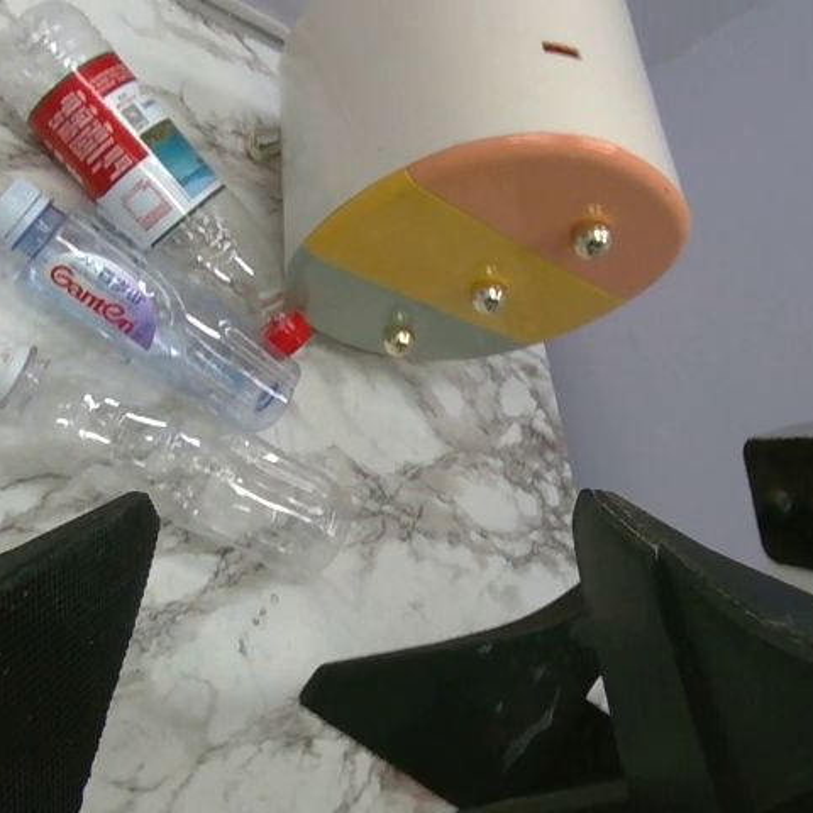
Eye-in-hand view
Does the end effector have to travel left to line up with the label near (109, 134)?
yes
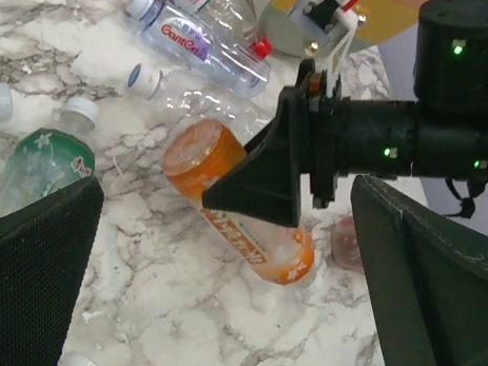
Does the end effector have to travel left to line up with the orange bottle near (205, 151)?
yes
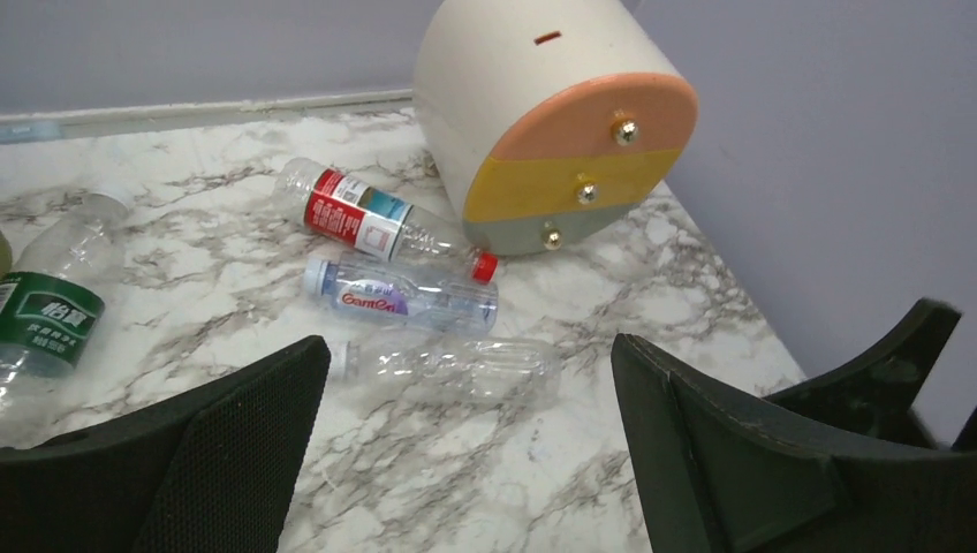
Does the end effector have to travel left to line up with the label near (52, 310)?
yes
